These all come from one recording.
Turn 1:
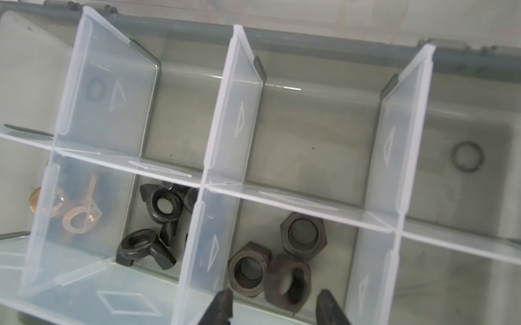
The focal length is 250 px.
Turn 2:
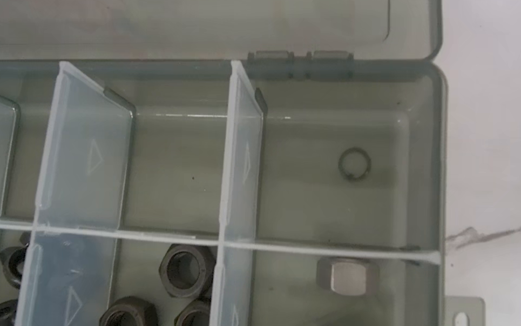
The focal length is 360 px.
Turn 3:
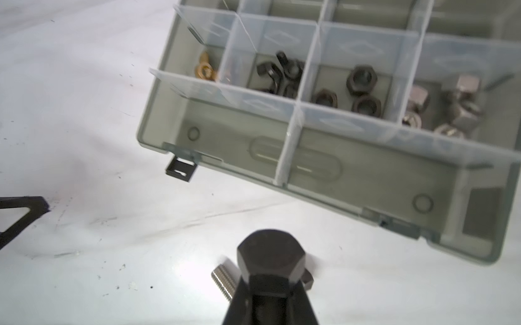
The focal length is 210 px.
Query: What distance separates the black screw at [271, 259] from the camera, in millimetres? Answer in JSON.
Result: {"answer_mm": 74}
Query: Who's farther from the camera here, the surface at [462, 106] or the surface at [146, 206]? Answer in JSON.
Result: {"answer": "surface at [146, 206]"}
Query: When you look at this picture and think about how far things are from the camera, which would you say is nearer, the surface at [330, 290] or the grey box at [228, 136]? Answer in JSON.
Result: {"answer": "surface at [330, 290]"}
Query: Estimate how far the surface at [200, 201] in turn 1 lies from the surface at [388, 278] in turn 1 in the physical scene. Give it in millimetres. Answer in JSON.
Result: {"answer_mm": 72}
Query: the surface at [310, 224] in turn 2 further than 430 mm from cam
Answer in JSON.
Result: {"answer": false}
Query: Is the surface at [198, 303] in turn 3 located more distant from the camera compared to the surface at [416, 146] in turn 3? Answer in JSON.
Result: {"answer": true}
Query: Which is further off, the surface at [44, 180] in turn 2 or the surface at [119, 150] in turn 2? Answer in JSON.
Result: {"answer": "surface at [119, 150] in turn 2"}
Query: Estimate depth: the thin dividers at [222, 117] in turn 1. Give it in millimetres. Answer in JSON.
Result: {"answer_mm": 100}
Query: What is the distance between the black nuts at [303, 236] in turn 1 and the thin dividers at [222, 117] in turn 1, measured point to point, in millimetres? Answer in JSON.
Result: {"answer_mm": 75}
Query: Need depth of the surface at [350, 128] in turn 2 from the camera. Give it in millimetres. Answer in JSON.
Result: {"answer_mm": 179}
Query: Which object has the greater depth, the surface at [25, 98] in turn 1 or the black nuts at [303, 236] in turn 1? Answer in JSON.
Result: {"answer": "surface at [25, 98] in turn 1"}
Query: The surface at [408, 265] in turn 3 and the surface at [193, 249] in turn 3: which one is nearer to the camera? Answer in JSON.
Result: {"answer": "surface at [408, 265] in turn 3"}
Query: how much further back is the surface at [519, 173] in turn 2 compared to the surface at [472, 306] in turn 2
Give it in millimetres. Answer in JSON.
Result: {"answer_mm": 43}
